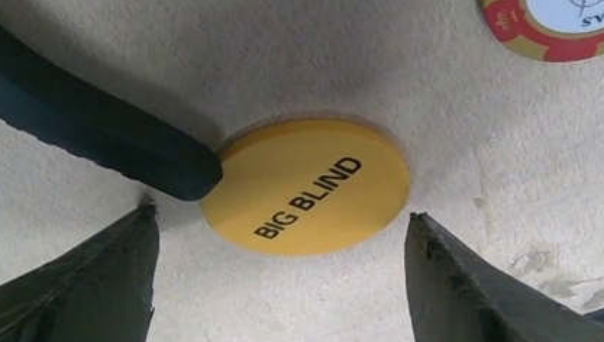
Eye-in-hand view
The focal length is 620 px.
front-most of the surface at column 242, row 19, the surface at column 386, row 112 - the surface at column 242, row 19
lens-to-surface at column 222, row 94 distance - 12.0 cm
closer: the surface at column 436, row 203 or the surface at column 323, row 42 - the surface at column 323, row 42
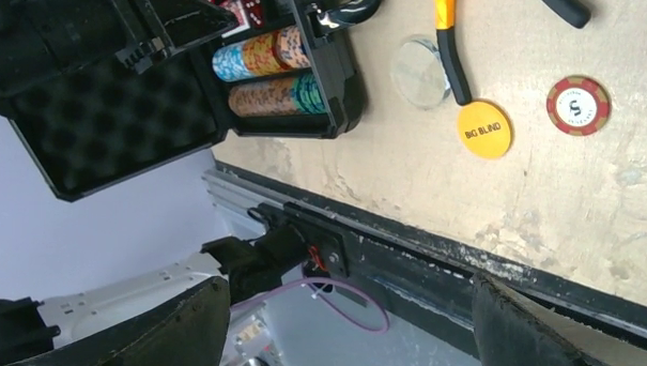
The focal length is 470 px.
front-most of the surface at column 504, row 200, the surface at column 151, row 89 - the surface at column 504, row 200
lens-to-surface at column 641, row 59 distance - 25.3 cm
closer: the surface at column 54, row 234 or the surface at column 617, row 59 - the surface at column 617, row 59
